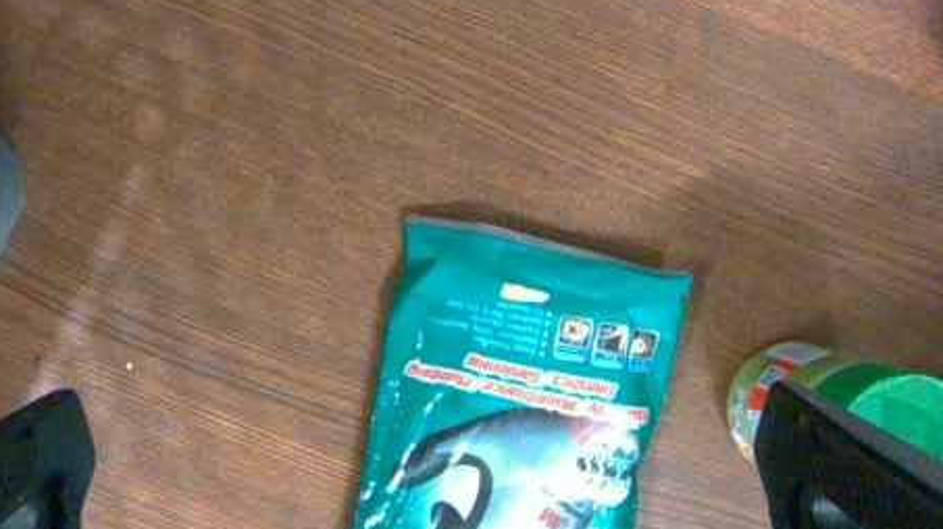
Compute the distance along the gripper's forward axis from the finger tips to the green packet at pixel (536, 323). ~18.2 cm
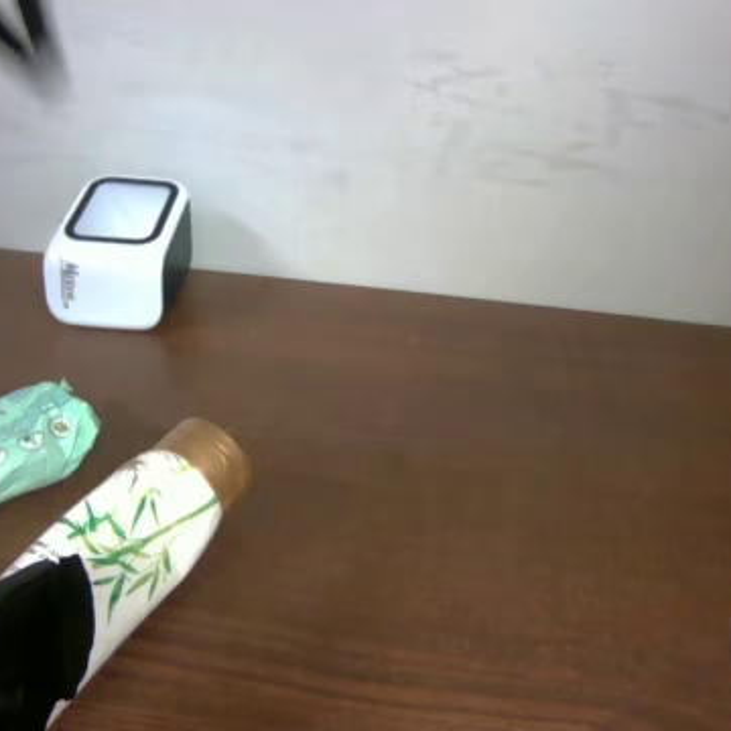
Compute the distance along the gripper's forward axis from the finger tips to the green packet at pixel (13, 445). ~21.2 cm
